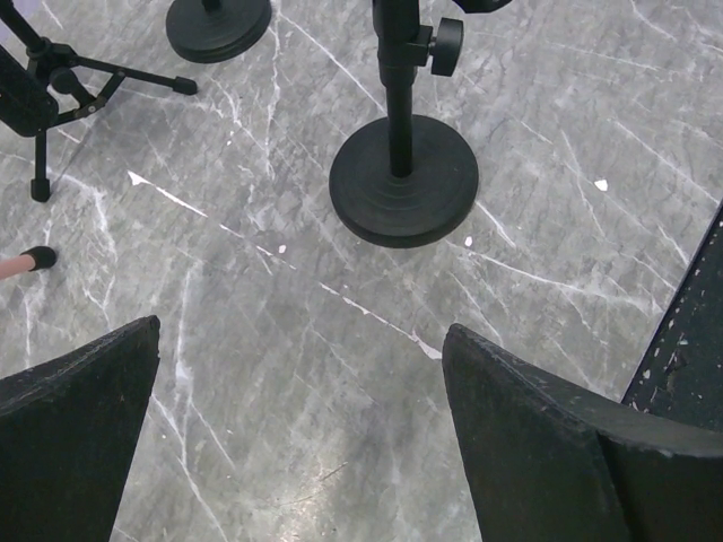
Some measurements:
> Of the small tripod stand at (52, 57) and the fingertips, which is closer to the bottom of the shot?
The fingertips
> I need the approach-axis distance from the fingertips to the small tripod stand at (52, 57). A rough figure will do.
Roughly 12 in
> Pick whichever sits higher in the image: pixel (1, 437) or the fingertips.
The fingertips
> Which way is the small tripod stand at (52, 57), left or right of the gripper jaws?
Left
